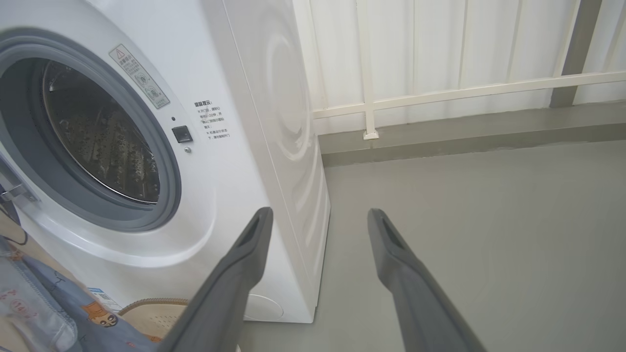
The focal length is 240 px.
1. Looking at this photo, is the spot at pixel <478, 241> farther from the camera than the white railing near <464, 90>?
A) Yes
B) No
B) No
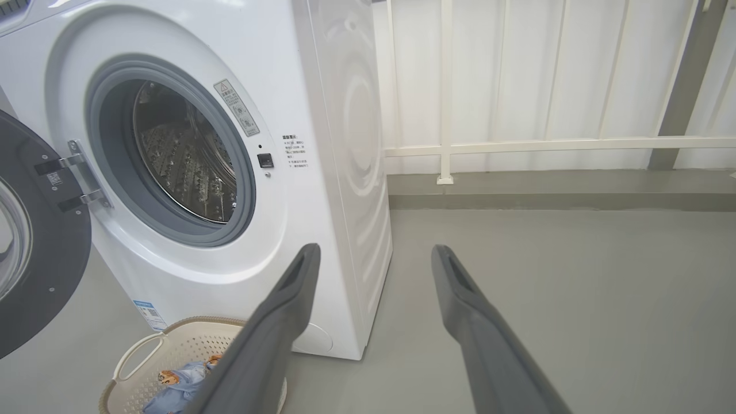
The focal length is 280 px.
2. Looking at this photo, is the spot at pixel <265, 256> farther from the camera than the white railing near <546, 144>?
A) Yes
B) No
B) No
